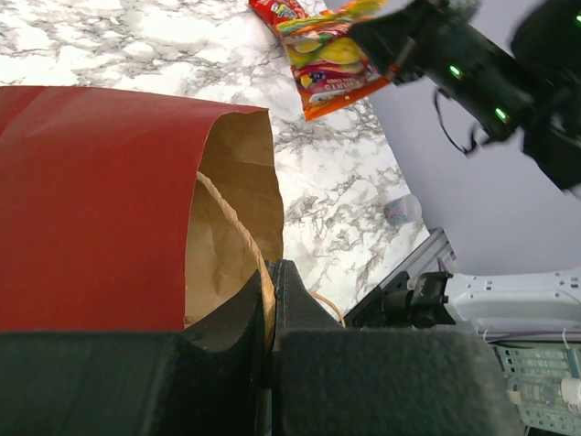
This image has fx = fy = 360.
How far does the surface at 355,21 lie from the point of view of this shot in inches? Reply in plain English.

The camera sees the surface at 355,21 at a depth of 16.0 inches.

From this vantage point, how far off is the surface at 542,399 in inches? Reply in plain English.

The scene depth at the surface at 542,399 is 31.0 inches.

Of the two, the surface at 428,170 and the surface at 420,16, which is closest to the camera? Reply in plain English.

The surface at 428,170 and the surface at 420,16 differ in depth, and the closer of them is the surface at 420,16.

Q: distance between the surface at 355,21 and the surface at 428,170 in inches? Reply in plain English.

The 3D distance between the surface at 355,21 and the surface at 428,170 comes to 20.6 inches.

For this image, determine the depth of the surface at 255,397. Measure in inches. Reply in plain English.

The estimated depth of the surface at 255,397 from the camera is 2.6 inches.

Please report the distance between the lens and the surface at 274,116. Measure in inches. Reply in plain English.

The scene depth at the surface at 274,116 is 25.2 inches.

How far off is the surface at 282,270 from whoever took this picture in inches? Reply in plain English.

The z-distance from the camera to the surface at 282,270 is 5.0 inches.

